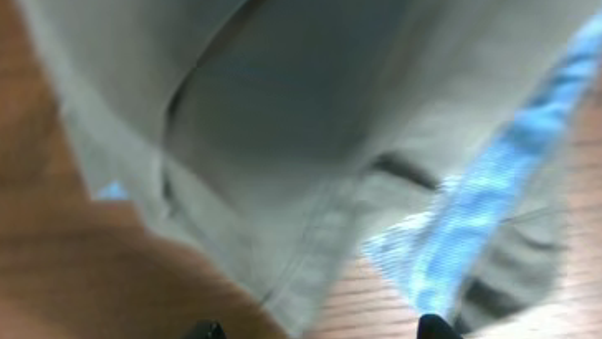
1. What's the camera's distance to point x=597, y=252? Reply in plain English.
Point x=597, y=252 sits about 222 millimeters away.
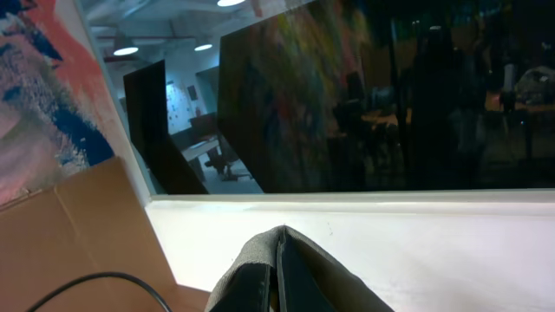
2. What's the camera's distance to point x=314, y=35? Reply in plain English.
Point x=314, y=35 sits about 585 millimeters away.
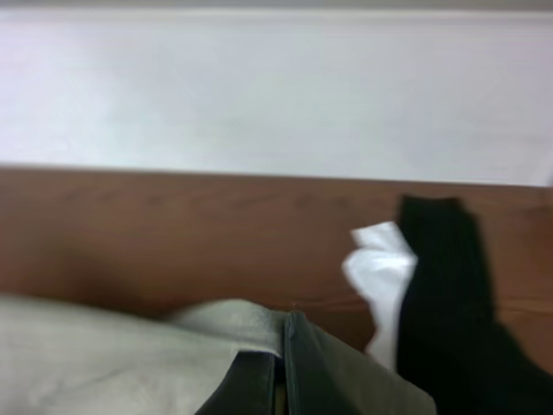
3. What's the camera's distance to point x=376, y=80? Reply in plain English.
Point x=376, y=80 sits about 709 millimeters away.
